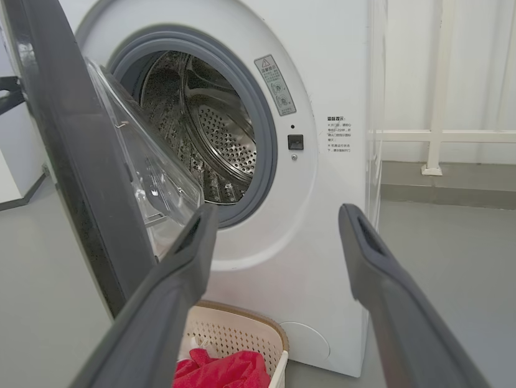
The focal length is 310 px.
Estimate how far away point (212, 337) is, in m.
0.64
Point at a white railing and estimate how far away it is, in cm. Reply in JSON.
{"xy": [436, 136], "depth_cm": 118.7}
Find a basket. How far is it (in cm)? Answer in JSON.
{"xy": [236, 330], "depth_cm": 60.8}
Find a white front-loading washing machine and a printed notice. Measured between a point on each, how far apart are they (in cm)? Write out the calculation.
White front-loading washing machine: pixel (231, 27), depth ~ 40.4 cm
Printed notice: pixel (339, 126), depth ~ 38.7 cm
Gap across the image ~ 19.4 cm
Depth gap = 40.4 - 38.7 = 1.7 cm
Distance = sqrt(gap across the image**2 + depth gap**2) = sqrt(19.4**2 + 1.7**2) = 19.5 cm
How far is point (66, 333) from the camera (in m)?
0.78
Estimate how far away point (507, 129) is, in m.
1.17
